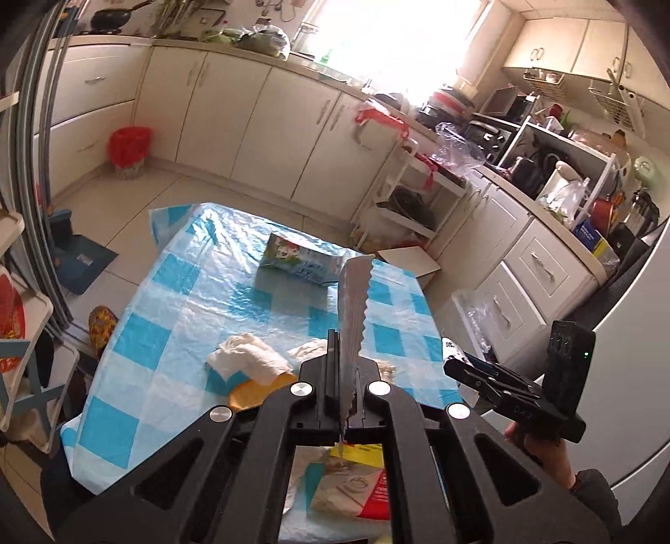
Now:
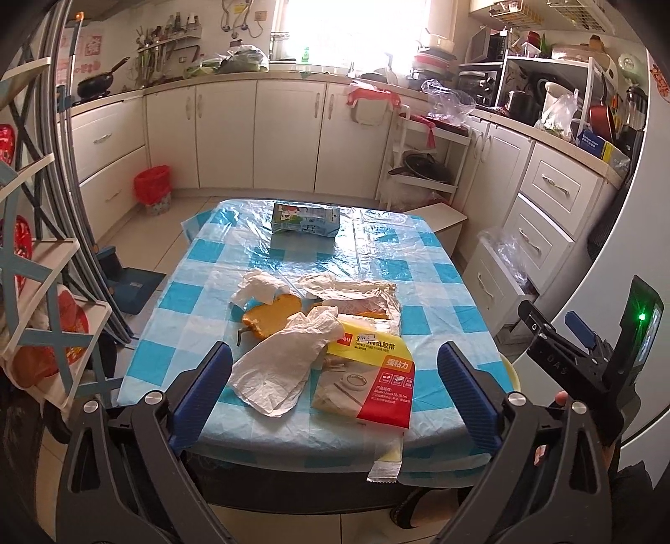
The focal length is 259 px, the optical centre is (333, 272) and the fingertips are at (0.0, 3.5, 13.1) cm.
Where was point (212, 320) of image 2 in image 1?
[184, 385]
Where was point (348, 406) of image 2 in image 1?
[349, 508]
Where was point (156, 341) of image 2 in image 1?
[113, 404]
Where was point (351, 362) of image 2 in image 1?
[355, 465]
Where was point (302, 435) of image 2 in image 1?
[300, 533]
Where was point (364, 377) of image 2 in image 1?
[366, 479]
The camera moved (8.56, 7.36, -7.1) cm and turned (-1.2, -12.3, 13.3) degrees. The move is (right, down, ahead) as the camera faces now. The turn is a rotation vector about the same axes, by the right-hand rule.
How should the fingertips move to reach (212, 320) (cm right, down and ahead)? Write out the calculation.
Match in image 1: (184, 385)
Lens distortion: too large to triangulate
Depth by eye ~ 30.9 cm
Right of the camera ~ -15.7 cm
Down from the camera ~ 6.3 cm
From the fingertips = (right, down, depth) - fingertips = (-15.7, 6.3, 30.9) - (0.0, 3.5, 13.1) = (-15.7, 2.8, 17.8) cm
Between the fingers? no
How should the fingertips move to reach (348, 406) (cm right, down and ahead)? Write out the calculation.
Match in image 1: (349, 508)
Lens distortion: too large to triangulate
Depth by eye ~ 22.9 cm
Right of the camera ~ 1.5 cm
Down from the camera ~ 13.2 cm
From the fingertips = (right, down, depth) - fingertips = (1.5, 13.2, 22.9) - (0.0, 3.5, 13.1) = (1.5, 9.7, 9.8) cm
Between the fingers? no
